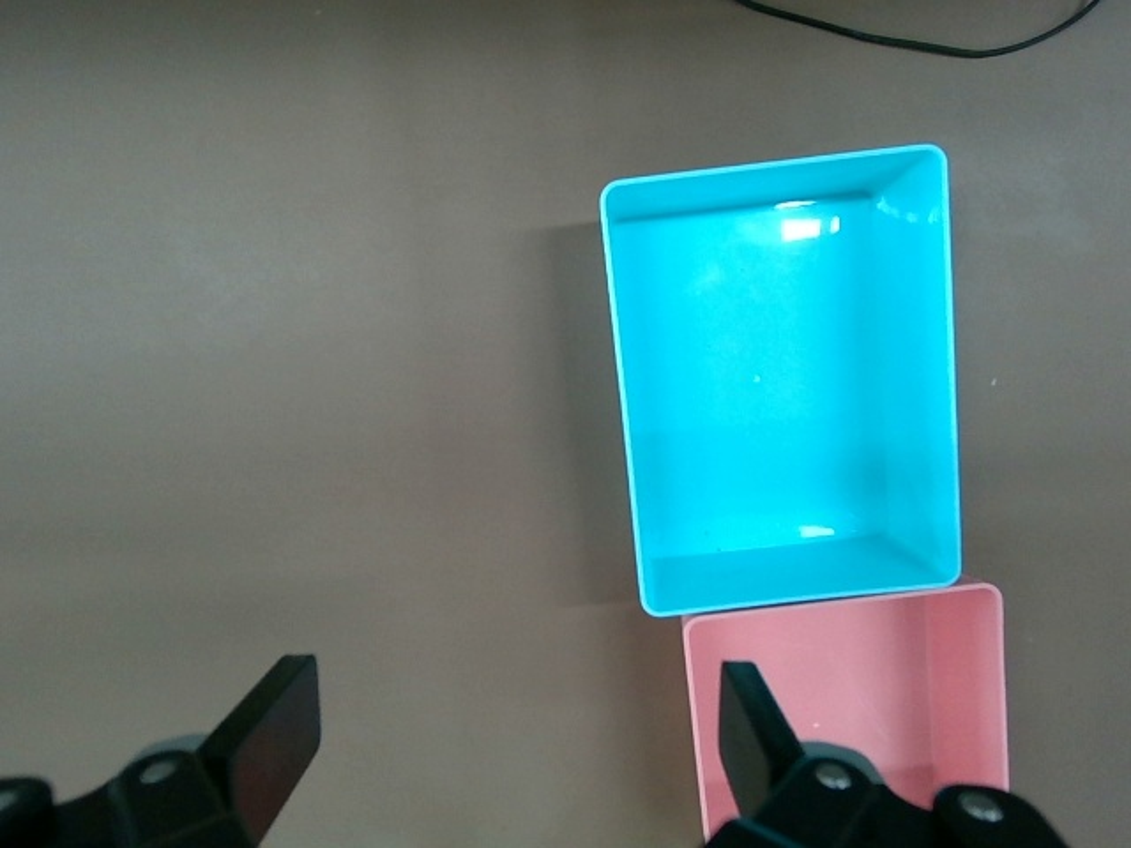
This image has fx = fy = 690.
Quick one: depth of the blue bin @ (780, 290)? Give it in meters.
0.579 meters

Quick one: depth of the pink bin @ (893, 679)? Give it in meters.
0.623 meters

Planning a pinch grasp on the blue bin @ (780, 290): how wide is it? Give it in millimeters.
255 millimeters

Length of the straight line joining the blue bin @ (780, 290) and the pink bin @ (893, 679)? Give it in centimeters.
37.0 centimeters

